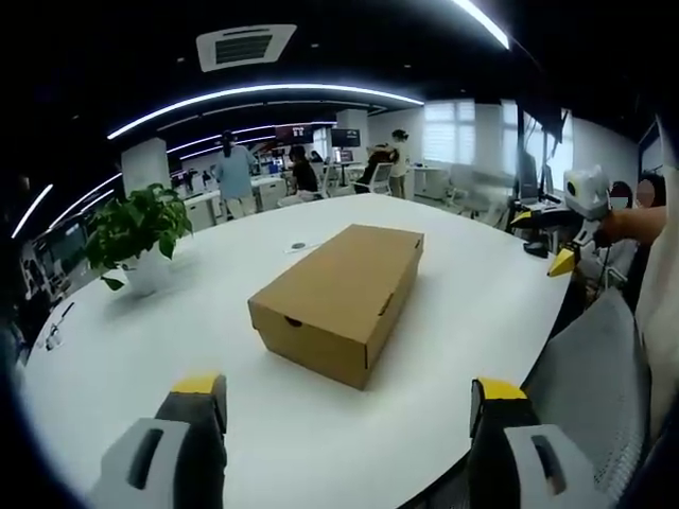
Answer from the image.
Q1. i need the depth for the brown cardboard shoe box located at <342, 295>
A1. The brown cardboard shoe box located at <342, 295> sits about 254 millimetres away.

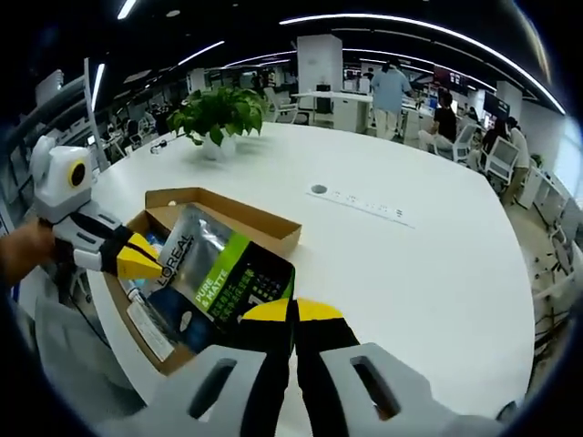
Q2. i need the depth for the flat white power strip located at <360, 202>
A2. The flat white power strip located at <360, 202> sits about 444 millimetres away.

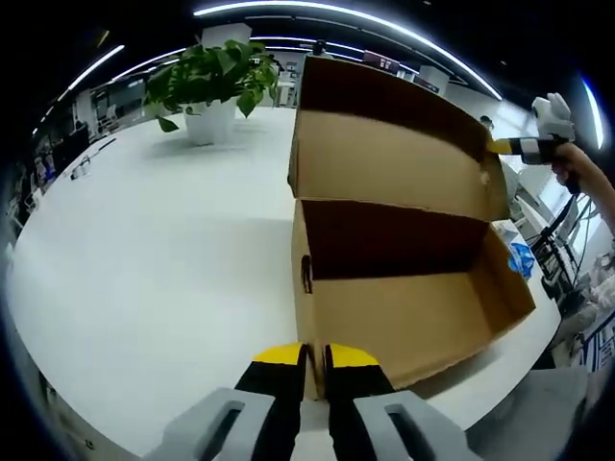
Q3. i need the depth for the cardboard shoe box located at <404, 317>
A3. The cardboard shoe box located at <404, 317> sits about 198 millimetres away.

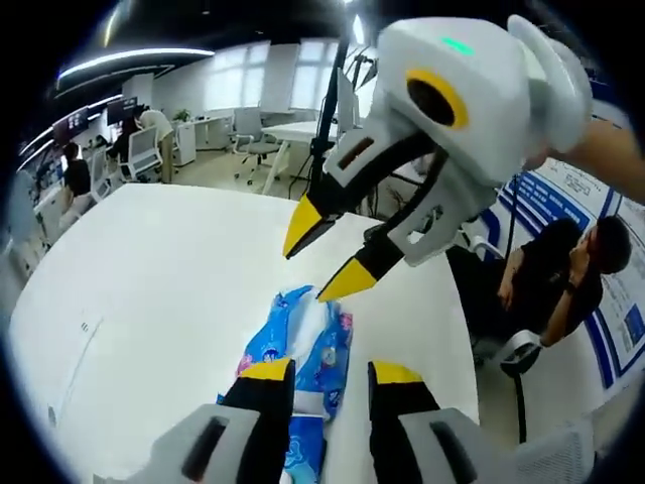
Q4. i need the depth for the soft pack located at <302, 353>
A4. The soft pack located at <302, 353> sits about 176 millimetres away.

